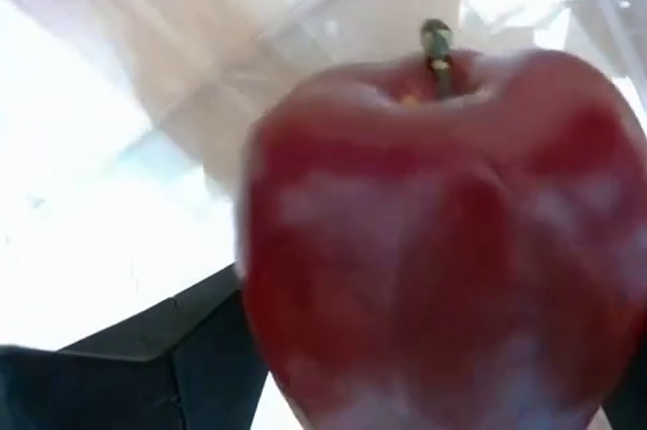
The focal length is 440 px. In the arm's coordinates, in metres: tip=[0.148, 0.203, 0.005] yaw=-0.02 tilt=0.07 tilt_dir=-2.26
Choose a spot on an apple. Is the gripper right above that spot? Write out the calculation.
Apple: pixel (447, 235)
Where the gripper would land: (421, 263)
Offset right in the picture ≈ 0.000 m
Offset up in the picture ≈ 0.031 m
Picture right, in the arm's axes = (cos(yaw), sin(yaw)) = (cos(-0.02), sin(-0.02)) = (1.000, -0.020)
Picture up, in the arm's axes = (-sin(yaw), cos(yaw)) = (0.020, 1.000)
Move = offset right * picture right + offset up * picture up = 0.000 * (1.000, -0.020) + 0.031 * (0.020, 1.000) = (0.001, 0.031) m
Target = tip + move = (0.148, 0.203) + (0.001, 0.031) = (0.149, 0.234) m
Distance to move = sqrt(0.001^2 + 0.031^2) = 0.031 m
Lined up (within 0.02 m)? 0.031 >= 0.02, so no
